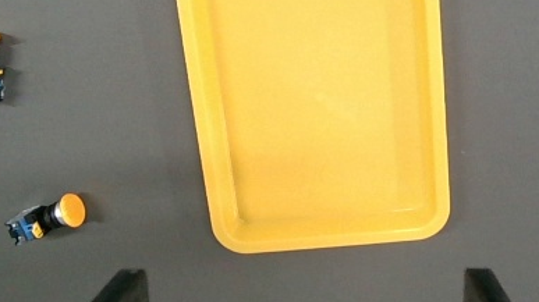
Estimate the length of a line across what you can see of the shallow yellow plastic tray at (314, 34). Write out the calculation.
Real size ≈ 26.4 cm
Edges: (193, 104), (441, 82)
Size in the image = √((441 - 193)² + (104 - 82)²) = 249 px
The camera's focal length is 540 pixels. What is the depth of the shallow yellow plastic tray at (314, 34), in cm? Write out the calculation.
Depth = focal length · real size / size in the image = 540 · 26.4 / 249 = 57.3 cm
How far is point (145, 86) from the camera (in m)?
0.601
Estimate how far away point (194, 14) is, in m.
0.557
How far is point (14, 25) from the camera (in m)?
0.590
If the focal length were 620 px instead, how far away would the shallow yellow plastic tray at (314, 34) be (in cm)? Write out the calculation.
Depth = focal length · real size / size in the image = 620 · 26.4 / 249 = 65.7 cm
